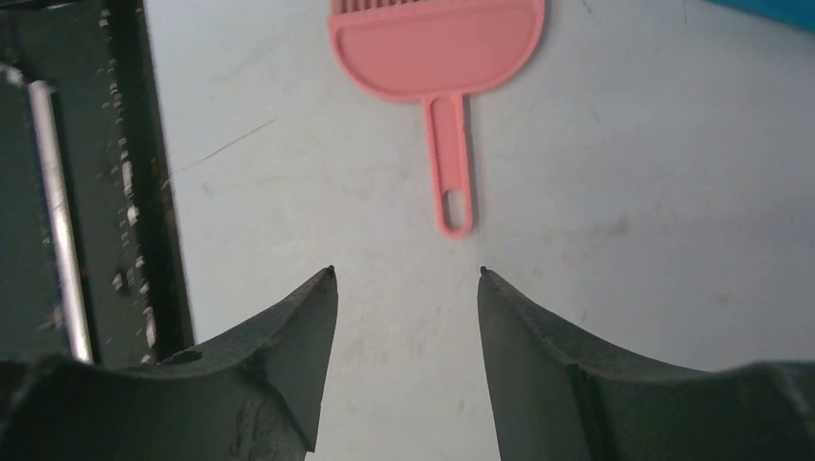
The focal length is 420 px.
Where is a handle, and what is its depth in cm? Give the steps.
Position in the image: (445, 122)
Opposite edges: (442, 96), (457, 237)
Span in the image = √((457 − 442)² + (237 − 96)²) = 142 px
True span ≈ 8.2 cm
Depth = focal length × true span ÷ span in the image = 420 × 8.2 ÷ 142 = 24.3 cm
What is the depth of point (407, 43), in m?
0.23
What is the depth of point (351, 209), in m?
0.25
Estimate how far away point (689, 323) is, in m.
0.23
